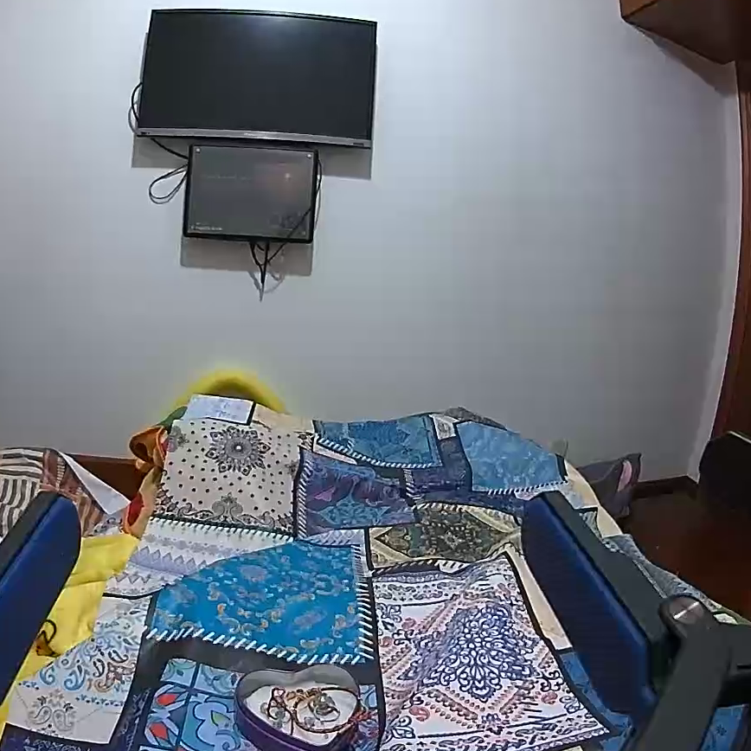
<question>Quick check: is the smaller dark screen seen at x=250, y=192 too wide for fingers that open to 6.6 inches? Answer yes or no.</question>
<answer>Yes.</answer>
<question>Is the dark television seen at x=257, y=77 closer to the camera than the purple heart-shaped tin seen at x=304, y=715? Answer closer if so, farther if not.</question>
<answer>farther</answer>
<question>Against the purple heart-shaped tin seen at x=304, y=715, is the smaller dark screen seen at x=250, y=192 farther from or nearer to the camera? Reply farther or closer.</question>
<answer>farther</answer>
<question>Vertical direction only, in the image: which way is the purple heart-shaped tin seen at x=304, y=715 from the dark television seen at x=257, y=77, up or down?</question>
<answer>down</answer>
